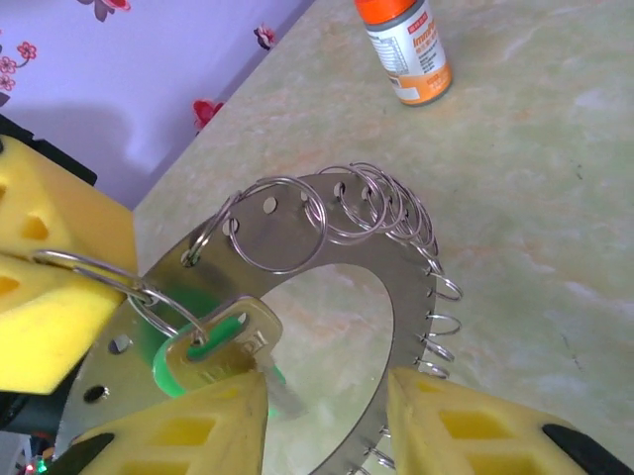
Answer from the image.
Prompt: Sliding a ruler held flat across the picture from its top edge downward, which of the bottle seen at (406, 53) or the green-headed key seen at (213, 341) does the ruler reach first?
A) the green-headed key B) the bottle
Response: B) the bottle

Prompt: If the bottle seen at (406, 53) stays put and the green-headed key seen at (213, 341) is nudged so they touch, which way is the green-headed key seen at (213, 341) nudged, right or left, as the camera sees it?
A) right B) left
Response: A) right

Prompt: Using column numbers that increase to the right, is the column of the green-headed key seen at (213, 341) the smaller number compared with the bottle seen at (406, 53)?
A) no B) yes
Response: B) yes

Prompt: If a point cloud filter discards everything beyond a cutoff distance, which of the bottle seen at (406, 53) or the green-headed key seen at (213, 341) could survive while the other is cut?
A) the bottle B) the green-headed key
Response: B) the green-headed key

